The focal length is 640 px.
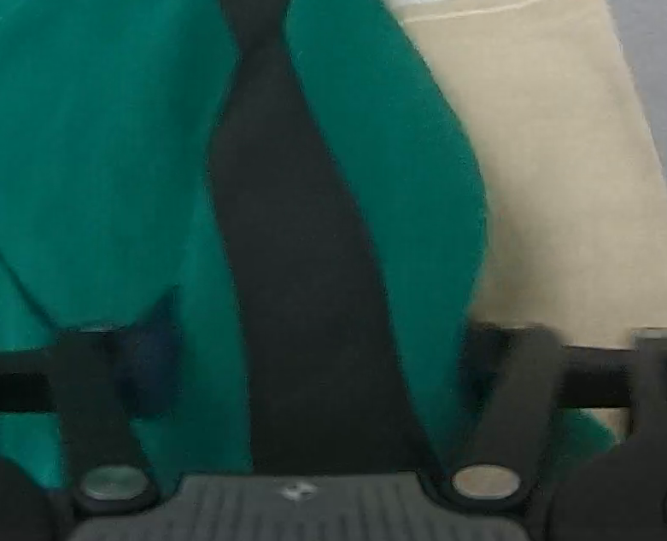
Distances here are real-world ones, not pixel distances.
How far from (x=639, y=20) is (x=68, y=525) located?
0.18m

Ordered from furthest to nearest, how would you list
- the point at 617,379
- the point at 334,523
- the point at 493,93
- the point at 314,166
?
1. the point at 493,93
2. the point at 314,166
3. the point at 617,379
4. the point at 334,523

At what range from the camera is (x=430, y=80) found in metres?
0.16

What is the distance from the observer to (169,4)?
185 mm

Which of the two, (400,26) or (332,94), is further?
(400,26)

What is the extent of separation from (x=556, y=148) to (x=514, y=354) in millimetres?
90

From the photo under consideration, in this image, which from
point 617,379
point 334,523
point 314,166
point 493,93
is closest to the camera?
point 334,523

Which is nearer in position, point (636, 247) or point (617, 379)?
point (617, 379)

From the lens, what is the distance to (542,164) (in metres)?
0.16

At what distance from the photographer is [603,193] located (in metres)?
0.15

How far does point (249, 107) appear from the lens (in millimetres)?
148

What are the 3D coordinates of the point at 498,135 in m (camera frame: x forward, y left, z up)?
(0.165, -0.045, 0.036)

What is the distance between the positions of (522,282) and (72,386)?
113mm

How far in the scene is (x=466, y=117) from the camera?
0.17 meters

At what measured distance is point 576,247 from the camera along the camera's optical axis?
154mm

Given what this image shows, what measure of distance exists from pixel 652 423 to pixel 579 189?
0.330 feet

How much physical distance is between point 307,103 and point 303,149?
1.2cm

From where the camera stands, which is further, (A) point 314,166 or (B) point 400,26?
(B) point 400,26

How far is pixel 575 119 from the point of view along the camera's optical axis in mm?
161

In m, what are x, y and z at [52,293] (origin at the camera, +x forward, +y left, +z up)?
(0.174, 0.082, -0.009)

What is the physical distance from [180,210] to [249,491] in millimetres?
124

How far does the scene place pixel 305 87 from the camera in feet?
0.48

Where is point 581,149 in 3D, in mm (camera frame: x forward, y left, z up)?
(158, -66, 30)
